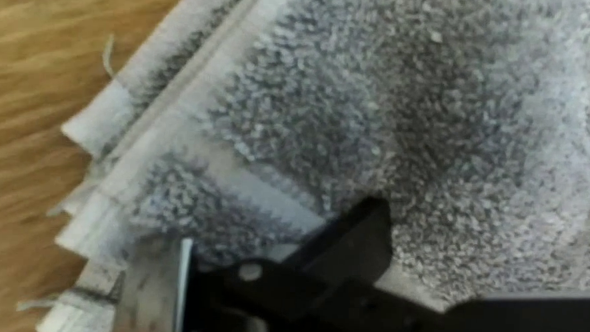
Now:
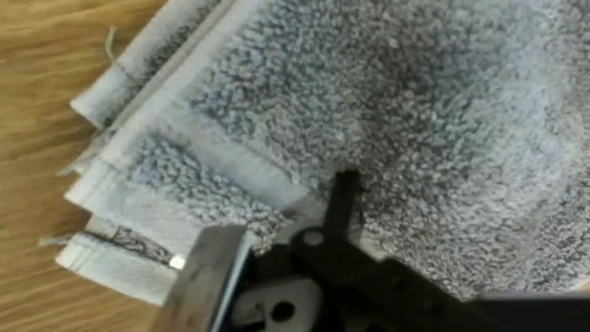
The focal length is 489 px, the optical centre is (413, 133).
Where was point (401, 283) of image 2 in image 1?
on the gripper
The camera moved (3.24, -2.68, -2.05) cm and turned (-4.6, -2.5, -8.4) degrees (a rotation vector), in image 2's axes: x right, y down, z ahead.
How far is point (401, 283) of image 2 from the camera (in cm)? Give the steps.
Match in image 1: it moves with the camera, so can't triangulate
Depth by eye ≈ 9.0 cm
